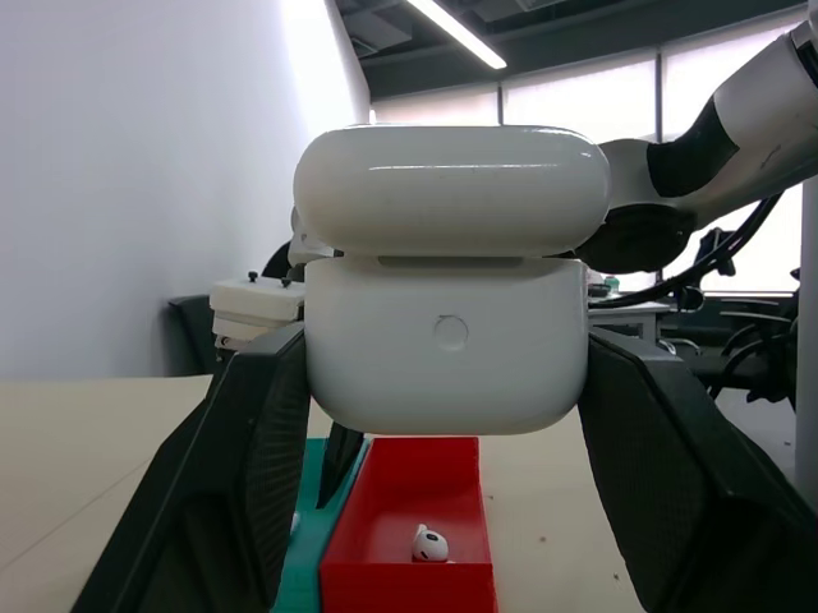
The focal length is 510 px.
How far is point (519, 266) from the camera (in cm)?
8.7
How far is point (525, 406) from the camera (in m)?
0.085
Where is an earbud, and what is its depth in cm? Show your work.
Pixel: (430, 548)
Edge pixels: (413, 542), (446, 542)
Span in the image = 446 − 413 = 33 px
Real span ≈ 1.8 cm
Depth = focal length × real span / span in the image = 510 × 1.8 / 33 = 27.8 cm
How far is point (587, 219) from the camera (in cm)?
7.7
